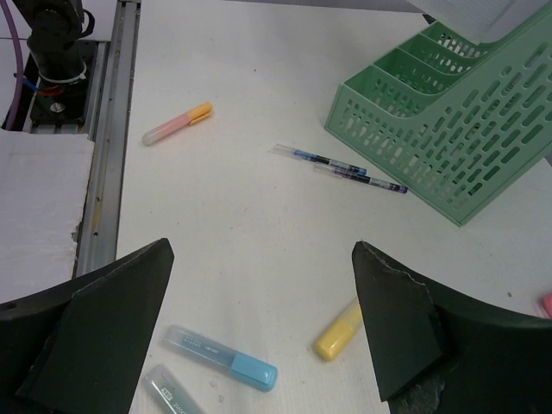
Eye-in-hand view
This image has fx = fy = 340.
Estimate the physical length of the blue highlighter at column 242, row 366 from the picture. 11.9cm
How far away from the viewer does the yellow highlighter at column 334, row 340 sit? 35.0cm
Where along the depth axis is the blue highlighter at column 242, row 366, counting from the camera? 32.2cm
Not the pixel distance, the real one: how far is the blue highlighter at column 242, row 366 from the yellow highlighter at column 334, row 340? 9.7cm
